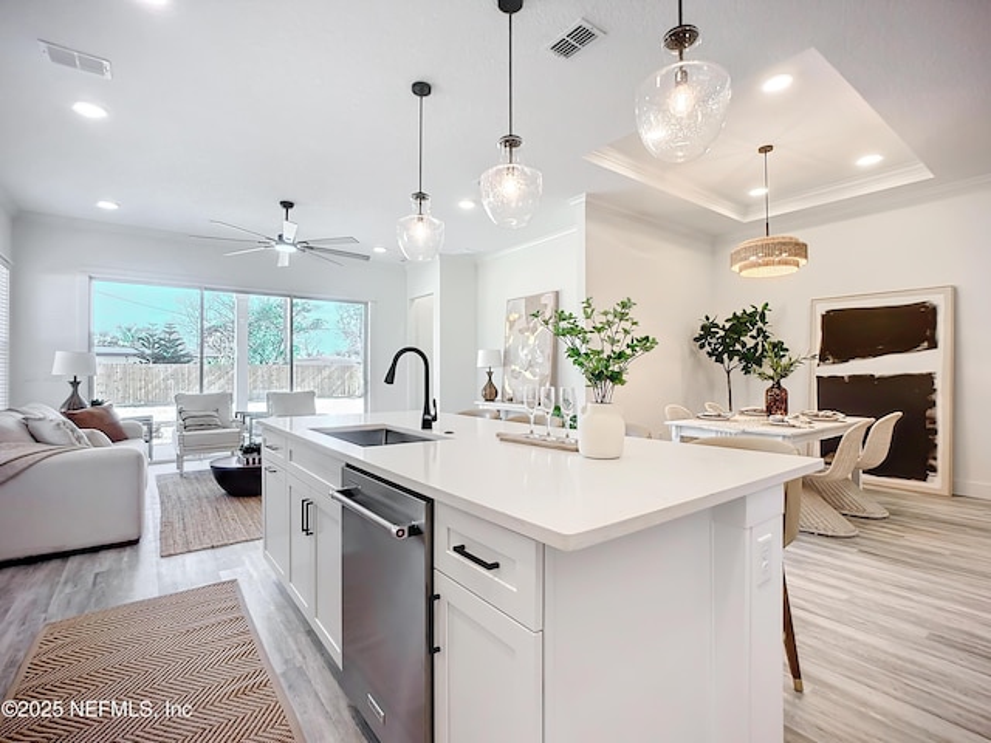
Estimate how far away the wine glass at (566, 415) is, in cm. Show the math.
Edges: (564, 386), (571, 438)
Actual span ≈ 19.8 cm
Span in the image = sqrt((571 - 564)^2 + (438 - 386)^2) = 52 px
Focal length ≈ 480 px
Distance = focal length * actual span / span in the image = 480 * 19.8 / 52 = 182.8 cm
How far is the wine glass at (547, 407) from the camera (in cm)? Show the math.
Edges: (547, 385), (547, 436)
Actual span ≈ 20.7 cm
Span in the image = 436 - 385 = 51 px
Distance = focal length * actual span / span in the image = 480 * 20.7 / 51 = 194.8 cm
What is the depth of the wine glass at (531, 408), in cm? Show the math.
Edges: (532, 381), (530, 434)
Actual span ≈ 21.9 cm
Span in the image = sqrt((532 - 530)^2 + (434 - 381)^2) = 53 px
Distance = focal length * actual span / span in the image = 480 * 21.9 / 53 = 198.3 cm
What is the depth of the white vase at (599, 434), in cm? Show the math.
Edges: (602, 403), (602, 460)
Actual span ≈ 18.6 cm
Span in the image = 460 - 403 = 57 px
Distance = focal length * actual span / span in the image = 480 * 18.6 / 57 = 156.6 cm
